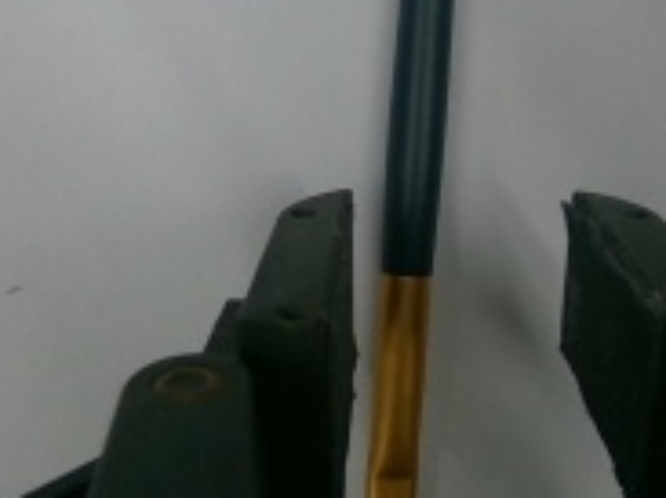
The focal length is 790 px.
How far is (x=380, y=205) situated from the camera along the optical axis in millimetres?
117

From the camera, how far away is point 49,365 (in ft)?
0.402

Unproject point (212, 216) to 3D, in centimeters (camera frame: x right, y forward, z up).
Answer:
(-1.7, 11.8, 0.5)

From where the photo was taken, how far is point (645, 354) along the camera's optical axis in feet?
0.234

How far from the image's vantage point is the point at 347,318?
0.087m

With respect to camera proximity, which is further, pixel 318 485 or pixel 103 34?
pixel 103 34

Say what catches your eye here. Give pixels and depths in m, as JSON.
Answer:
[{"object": "paintbrush", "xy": [416, 139], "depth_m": 0.110}]

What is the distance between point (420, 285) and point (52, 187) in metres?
0.055

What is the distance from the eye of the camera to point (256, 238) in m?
0.118

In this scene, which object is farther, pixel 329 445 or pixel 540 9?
pixel 540 9

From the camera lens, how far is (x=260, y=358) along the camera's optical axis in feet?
0.229

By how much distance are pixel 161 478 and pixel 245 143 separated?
0.220 feet

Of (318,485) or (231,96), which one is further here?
(231,96)

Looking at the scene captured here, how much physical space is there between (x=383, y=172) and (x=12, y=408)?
66 millimetres

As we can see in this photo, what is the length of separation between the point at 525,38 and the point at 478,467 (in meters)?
0.066

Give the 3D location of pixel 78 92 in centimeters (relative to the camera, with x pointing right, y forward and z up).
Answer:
(-3.6, 11.5, 2.3)

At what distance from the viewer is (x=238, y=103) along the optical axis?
4.53 inches

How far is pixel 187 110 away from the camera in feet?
0.379
